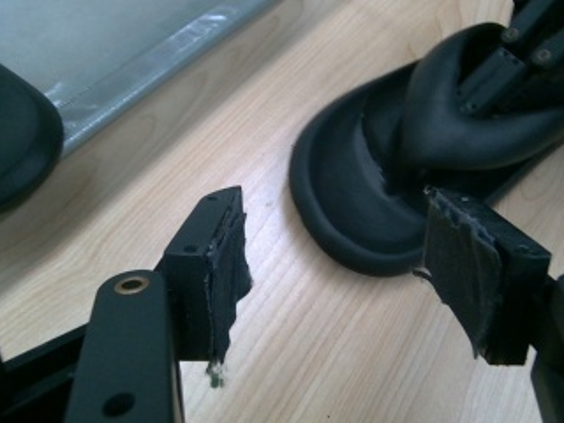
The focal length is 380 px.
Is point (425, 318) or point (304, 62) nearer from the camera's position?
point (425, 318)

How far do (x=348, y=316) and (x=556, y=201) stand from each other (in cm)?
16.7

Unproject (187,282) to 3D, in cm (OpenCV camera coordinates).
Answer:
(-1.8, 1.4, 7.4)

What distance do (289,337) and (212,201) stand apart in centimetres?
11.3

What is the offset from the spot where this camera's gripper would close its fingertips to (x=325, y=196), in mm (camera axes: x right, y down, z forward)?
(9, -10, 99)

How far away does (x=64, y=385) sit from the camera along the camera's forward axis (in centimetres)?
6.3

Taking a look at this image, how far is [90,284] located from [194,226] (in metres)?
0.13

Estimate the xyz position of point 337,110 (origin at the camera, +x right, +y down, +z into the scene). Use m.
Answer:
(0.034, -0.063, 0.235)

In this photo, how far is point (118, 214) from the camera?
209 mm

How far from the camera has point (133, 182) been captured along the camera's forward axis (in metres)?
0.22

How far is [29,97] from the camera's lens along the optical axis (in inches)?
7.71

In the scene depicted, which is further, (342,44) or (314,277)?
(342,44)

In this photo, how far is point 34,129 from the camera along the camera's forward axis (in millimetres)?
187

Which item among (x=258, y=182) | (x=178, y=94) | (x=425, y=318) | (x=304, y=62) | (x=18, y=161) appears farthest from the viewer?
(x=304, y=62)

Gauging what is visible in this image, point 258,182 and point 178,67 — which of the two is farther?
point 178,67

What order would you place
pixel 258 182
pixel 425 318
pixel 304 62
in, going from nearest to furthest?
pixel 425 318 < pixel 258 182 < pixel 304 62

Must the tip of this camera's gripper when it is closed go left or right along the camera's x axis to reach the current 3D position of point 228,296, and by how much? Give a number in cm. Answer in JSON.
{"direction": "left", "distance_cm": 2.7}

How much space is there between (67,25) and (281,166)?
0.589 feet

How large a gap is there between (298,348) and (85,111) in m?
0.18

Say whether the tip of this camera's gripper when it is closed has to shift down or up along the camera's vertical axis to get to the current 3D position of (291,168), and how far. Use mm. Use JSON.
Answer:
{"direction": "up", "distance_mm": 26}

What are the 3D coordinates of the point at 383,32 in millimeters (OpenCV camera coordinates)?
(82, -145, 307)

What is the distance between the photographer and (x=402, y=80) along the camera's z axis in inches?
9.88

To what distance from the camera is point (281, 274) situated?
0.20 m

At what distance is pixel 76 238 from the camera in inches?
7.88

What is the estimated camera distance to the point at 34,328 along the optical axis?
17.8 centimetres

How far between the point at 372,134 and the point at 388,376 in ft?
0.45

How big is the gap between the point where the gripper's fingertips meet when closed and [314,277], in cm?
9.8
